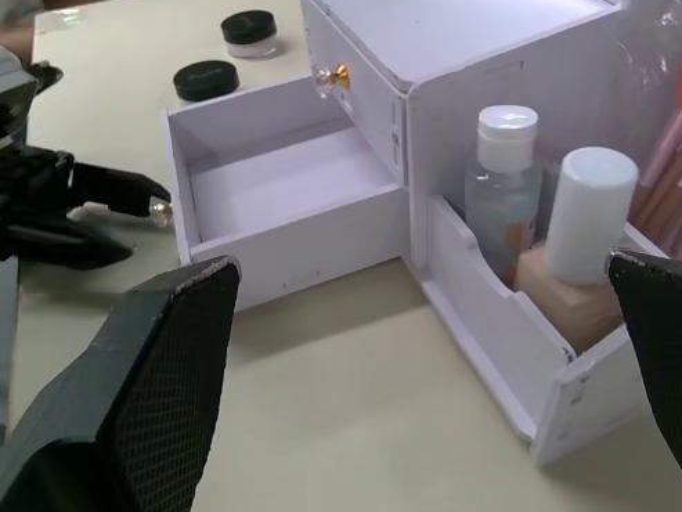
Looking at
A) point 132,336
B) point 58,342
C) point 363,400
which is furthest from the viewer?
point 58,342

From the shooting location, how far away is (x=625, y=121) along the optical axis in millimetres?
256

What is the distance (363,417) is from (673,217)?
181mm

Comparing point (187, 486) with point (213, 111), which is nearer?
point (187, 486)

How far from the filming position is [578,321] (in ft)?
0.640

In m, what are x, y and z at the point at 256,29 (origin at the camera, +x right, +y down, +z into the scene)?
(-0.080, -0.214, 0.507)

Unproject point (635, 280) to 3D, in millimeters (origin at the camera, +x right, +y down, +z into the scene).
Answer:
(48, 4, 86)

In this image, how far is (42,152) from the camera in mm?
335

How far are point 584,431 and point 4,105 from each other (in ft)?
1.049

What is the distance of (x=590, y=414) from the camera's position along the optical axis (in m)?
0.204

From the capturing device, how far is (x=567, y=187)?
0.175 m

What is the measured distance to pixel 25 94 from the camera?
29.7 cm

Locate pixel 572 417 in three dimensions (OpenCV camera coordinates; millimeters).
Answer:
(86, 60, 200)

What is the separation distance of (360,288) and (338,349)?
0.133 ft

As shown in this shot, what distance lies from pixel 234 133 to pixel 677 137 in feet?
0.868

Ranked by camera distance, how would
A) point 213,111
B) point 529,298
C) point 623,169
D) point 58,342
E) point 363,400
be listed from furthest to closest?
1. point 213,111
2. point 58,342
3. point 363,400
4. point 529,298
5. point 623,169

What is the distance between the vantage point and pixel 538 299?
20.5 centimetres

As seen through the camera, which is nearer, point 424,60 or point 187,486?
point 187,486

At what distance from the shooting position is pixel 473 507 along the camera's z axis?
8.48 inches

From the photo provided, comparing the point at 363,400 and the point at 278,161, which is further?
the point at 278,161

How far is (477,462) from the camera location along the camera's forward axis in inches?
8.94

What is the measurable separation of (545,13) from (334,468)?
230mm

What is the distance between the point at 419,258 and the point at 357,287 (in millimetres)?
41
